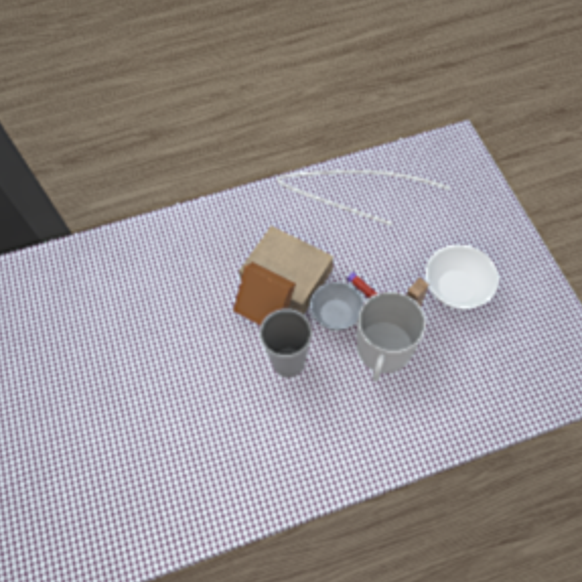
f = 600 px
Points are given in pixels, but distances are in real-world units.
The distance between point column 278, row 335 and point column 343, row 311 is 0.126 m.
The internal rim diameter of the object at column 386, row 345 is 0.093 m.
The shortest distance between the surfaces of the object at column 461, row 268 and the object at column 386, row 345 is 0.060 m.
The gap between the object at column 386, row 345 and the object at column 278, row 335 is 0.071 m.
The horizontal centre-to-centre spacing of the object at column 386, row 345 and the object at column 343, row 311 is 0.095 m.
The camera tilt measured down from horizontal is 61°.
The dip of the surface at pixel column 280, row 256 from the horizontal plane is 0°.
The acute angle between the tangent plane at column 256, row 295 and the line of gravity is 37°.
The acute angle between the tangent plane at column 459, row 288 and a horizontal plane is 1°.
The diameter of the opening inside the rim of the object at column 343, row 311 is 0.080 m.
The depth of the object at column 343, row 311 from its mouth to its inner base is 0.029 m.
